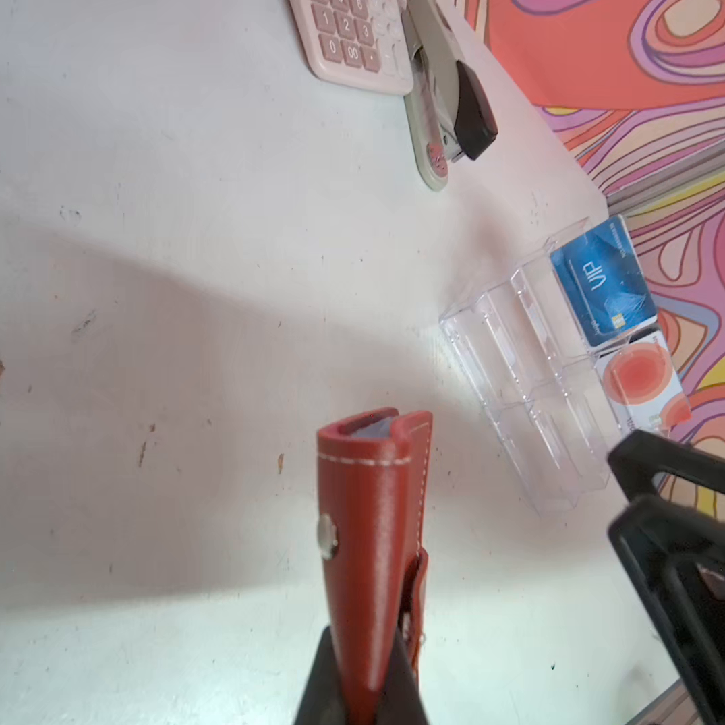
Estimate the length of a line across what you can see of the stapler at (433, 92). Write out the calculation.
Physical span: about 6.3 cm
Edge pixels: (406, 98), (480, 83)
Span in pixels = sqrt((480 - 406)^2 + (98 - 83)^2) = 76 px
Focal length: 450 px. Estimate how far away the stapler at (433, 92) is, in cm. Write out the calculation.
Distance from the camera = focal length * physical span / span in pixels = 450 * 6.3 / 76 = 37.3 cm
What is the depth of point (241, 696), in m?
0.201
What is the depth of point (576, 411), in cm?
39.5
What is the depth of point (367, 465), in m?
0.070
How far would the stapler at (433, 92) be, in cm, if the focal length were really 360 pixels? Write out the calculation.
Distance from the camera = focal length * physical span / span in pixels = 360 * 6.3 / 76 = 29.8 cm
